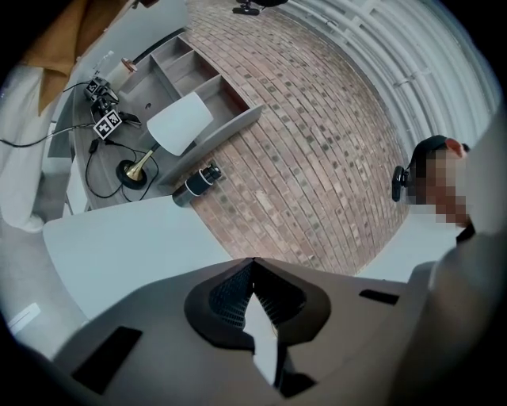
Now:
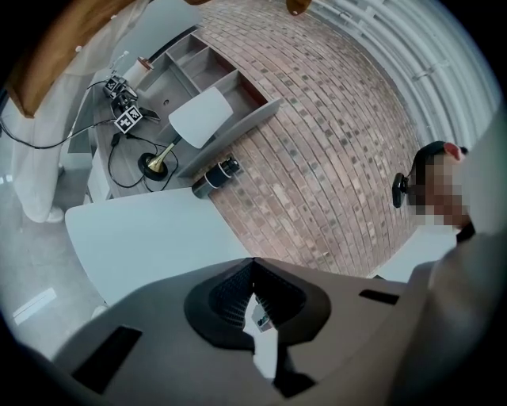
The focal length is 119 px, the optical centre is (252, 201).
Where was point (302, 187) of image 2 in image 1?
[284, 193]
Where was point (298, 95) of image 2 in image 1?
[280, 101]
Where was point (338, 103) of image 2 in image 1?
[320, 109]
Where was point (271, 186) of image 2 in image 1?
[254, 193]
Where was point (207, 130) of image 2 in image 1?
[186, 137]
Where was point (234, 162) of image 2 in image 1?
[216, 168]
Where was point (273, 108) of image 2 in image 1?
[255, 114]
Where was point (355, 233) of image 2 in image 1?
[339, 235]
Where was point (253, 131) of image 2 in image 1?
[235, 137]
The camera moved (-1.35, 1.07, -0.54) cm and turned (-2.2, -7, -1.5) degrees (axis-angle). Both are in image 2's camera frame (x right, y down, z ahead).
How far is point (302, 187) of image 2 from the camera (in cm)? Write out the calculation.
Same point in image 1: (284, 193)
Lens distortion: small
With the camera's turn undone = (284, 193) rotated by (2.2, 7, 1.5) degrees = (301, 189)
Shift in y = 189 - 187 = 2 px, too small to triangulate
Estimated depth ≈ 59.2 cm
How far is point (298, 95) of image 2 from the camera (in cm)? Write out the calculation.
Same point in image 1: (280, 101)
Lens distortion: too large to triangulate
Estimated depth ≈ 50.8 cm
